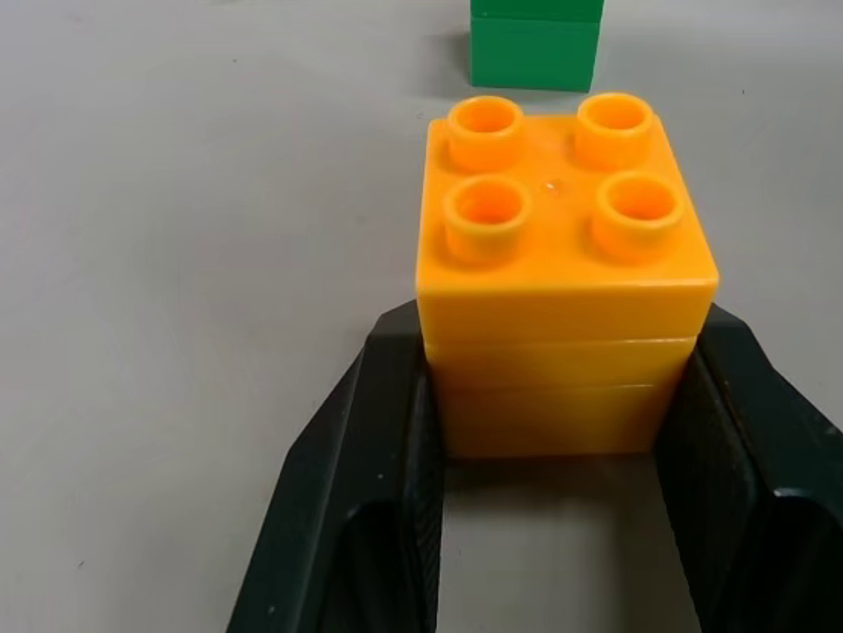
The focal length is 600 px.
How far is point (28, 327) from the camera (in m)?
0.105
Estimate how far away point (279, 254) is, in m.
0.116
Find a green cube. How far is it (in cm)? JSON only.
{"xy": [515, 54], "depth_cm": 14.7}
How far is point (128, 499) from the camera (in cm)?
8.5
